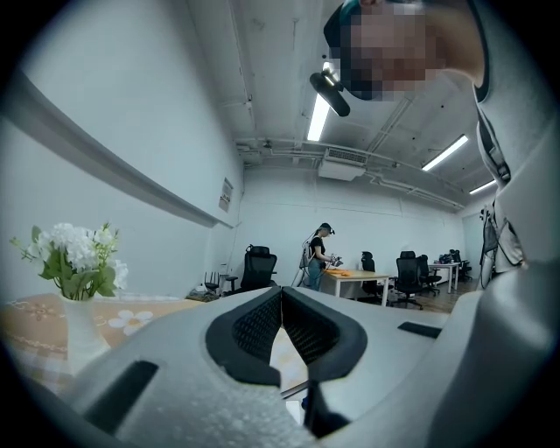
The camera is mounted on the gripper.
Who's farther from the camera here, the point at <322, 196> or the point at <226, 142>?
The point at <322, 196>.
Judging from the image, how far is the point at <322, 196> from the point at <278, 190> in feet?
3.3 feet.
Does the point at <278, 190> lie beyond 6.7 feet of the camera? Return a boolean.
True
What distance is the point at <289, 176> from the camera at in feet?
9.9 feet.
